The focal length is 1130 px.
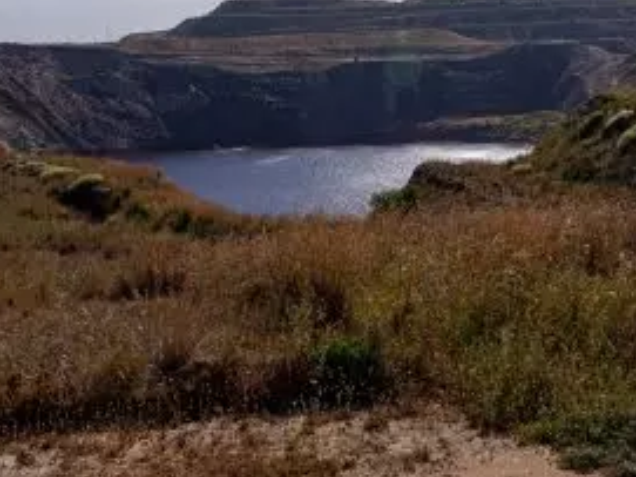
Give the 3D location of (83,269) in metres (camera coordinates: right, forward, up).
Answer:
(-2.53, 12.45, -0.32)

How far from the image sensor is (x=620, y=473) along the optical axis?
546cm

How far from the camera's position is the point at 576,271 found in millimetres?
8580

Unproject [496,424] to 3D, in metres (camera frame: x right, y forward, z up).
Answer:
(0.99, 6.27, -1.02)

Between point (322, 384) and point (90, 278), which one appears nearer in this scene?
point (322, 384)

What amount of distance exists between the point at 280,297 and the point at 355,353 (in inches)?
64.8

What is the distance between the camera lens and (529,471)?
18.5 feet

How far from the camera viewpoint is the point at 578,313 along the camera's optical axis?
7560mm

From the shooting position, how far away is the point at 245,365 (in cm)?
706

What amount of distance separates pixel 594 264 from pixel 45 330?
4.29 m

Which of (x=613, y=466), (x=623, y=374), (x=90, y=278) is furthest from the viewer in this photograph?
(x=90, y=278)

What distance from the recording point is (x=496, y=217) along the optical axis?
34.1 ft

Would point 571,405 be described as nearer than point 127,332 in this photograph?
Yes

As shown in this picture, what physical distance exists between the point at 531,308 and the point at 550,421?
5.58ft

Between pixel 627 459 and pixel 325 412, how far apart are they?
182cm

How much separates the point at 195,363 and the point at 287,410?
73 centimetres

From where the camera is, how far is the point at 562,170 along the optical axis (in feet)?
105

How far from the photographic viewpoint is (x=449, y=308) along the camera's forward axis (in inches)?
308

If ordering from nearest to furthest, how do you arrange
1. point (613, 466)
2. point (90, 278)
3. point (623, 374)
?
point (613, 466), point (623, 374), point (90, 278)

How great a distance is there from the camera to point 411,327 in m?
7.71

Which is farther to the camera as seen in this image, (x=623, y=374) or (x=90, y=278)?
(x=90, y=278)

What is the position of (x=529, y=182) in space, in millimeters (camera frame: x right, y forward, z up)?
(5766, 30434, 1531)

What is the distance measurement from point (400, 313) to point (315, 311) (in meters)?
0.62
